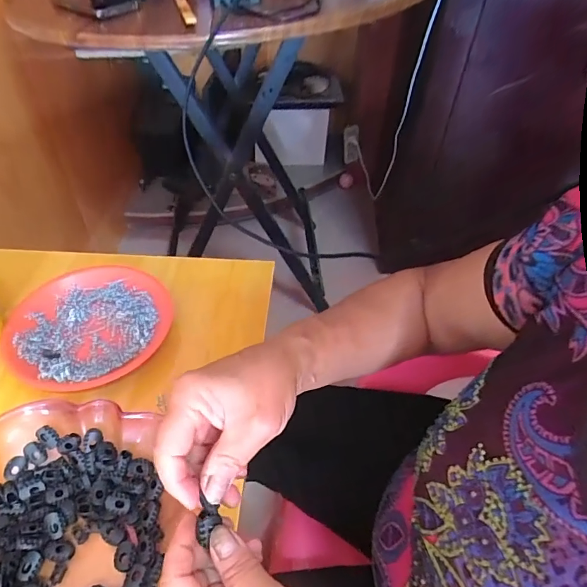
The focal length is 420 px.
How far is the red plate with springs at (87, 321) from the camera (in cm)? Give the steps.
Edges: (5, 363), (167, 289)
Actual span ≈ 21.6 cm
Apparent span = √((167 − 5)² + (363 − 289)²) = 178 px
Distance = focal length × actual span / apparent span = 420 × 21.6 / 178 = 51.0 cm
